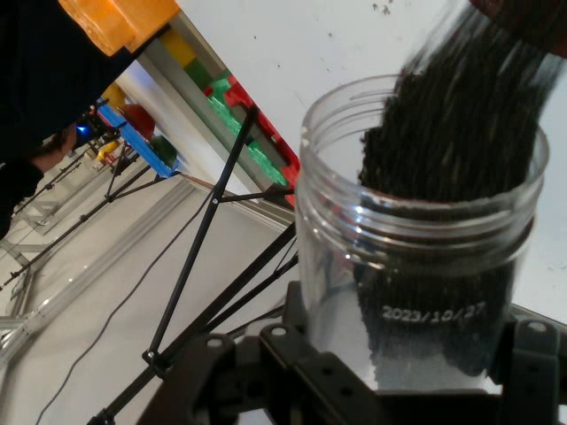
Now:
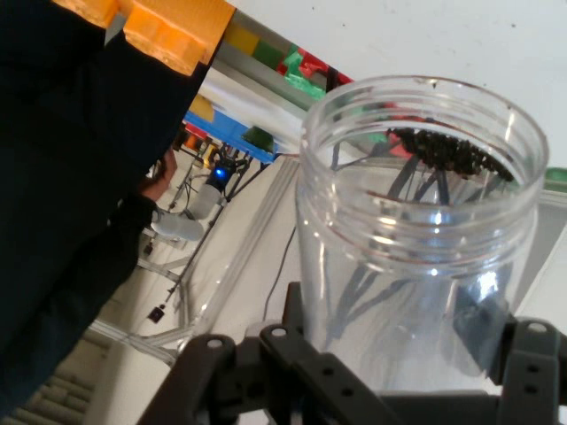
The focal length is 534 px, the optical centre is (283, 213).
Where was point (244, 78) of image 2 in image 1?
[167, 83]
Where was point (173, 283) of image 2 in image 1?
[19, 267]
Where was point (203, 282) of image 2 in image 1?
[54, 275]
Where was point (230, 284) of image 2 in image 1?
[82, 287]
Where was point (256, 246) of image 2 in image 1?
[124, 255]
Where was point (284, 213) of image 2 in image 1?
[164, 232]
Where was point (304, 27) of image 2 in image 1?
[240, 53]
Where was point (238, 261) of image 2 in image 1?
[99, 265]
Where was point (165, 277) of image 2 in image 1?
[13, 258]
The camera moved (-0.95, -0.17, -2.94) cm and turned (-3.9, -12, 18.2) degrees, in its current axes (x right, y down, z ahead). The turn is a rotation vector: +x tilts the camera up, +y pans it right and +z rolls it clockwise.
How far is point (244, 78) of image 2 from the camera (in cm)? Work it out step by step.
In image 1: (167, 83)
Lens distortion: small
Without the rotation = (167, 83) rotated by (3.9, 12, -18.2) degrees = (238, 74)
Parallax in x = 238 - 244 = -6 px, too small to triangulate
Depth by eye: about 129.6 cm
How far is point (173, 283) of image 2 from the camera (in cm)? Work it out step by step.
In image 1: (19, 267)
Lens distortion: small
Without the rotation = (19, 267) rotated by (3.9, 12, -18.2) degrees = (168, 285)
Parallax in x = 168 - 173 = -5 px, too small to triangulate
Depth by eye: about 462.9 cm
